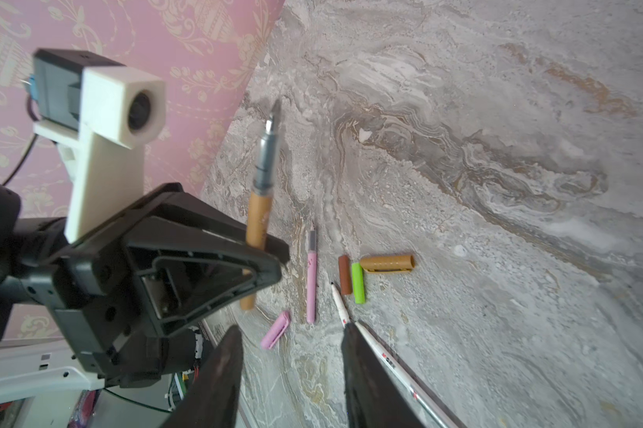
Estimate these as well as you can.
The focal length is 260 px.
- the tan-brown pen at <261, 199> left or right of hand: left
- the tan-brown pen at <261, 199> vert. offset from the gripper axis, wrist cam (centimetres; use signs: + is down): -2.6
- the pink pen at <312, 232> side relative to gripper (left/right): right
- axial distance tip to the tan-brown pen at <261, 199> (centimetres): 5.3
- the pink pen at <312, 232> camera distance (centimetres): 36.7
